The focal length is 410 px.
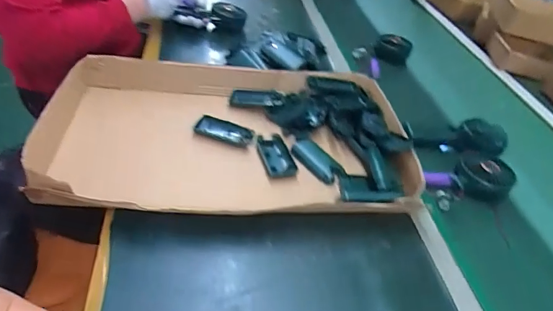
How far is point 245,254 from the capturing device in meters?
0.50

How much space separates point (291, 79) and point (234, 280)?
0.39 metres

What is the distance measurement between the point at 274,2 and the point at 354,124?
1.923ft

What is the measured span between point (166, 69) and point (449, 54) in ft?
3.24

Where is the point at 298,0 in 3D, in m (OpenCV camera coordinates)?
(0.059, -0.416, 1.103)

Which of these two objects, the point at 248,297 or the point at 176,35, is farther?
the point at 176,35

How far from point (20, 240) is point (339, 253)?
0.47 m

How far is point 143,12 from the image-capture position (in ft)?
2.82

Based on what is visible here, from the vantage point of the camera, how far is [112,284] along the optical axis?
44.9cm

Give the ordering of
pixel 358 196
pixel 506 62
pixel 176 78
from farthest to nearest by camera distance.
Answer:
pixel 506 62, pixel 176 78, pixel 358 196

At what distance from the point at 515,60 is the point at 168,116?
844 mm

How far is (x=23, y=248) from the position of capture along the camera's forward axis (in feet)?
1.99

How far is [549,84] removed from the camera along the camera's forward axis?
100.9 cm

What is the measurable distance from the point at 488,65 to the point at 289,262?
88.8cm

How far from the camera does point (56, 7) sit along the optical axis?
26.71 inches

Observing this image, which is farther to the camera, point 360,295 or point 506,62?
point 506,62

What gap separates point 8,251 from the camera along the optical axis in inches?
23.70

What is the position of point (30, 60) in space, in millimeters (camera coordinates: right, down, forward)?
(-456, -176, 758)

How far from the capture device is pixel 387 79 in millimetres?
911

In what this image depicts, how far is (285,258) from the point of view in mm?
492

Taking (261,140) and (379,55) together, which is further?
(379,55)

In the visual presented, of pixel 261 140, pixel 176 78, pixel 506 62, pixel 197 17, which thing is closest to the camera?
pixel 261 140

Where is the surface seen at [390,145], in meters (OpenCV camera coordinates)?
(0.168, -0.014, 0.601)
